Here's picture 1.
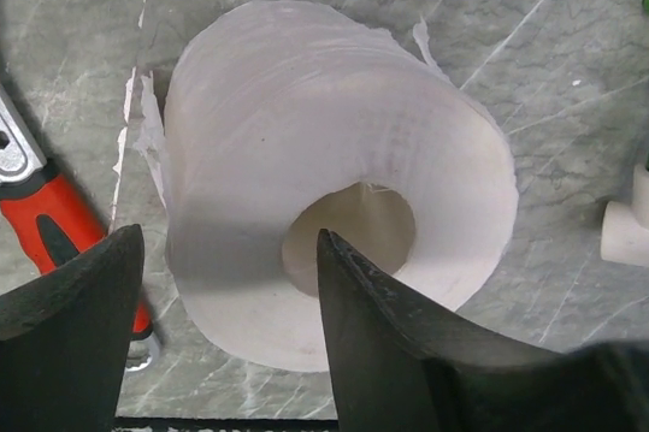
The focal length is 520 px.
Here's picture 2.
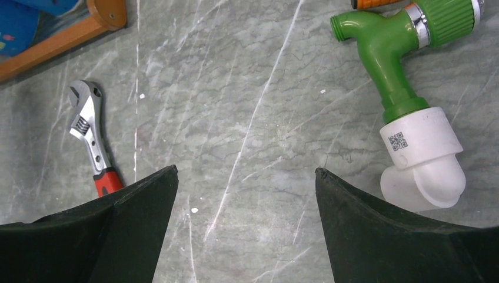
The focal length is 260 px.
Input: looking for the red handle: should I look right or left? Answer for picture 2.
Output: left
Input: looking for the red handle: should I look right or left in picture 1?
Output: left
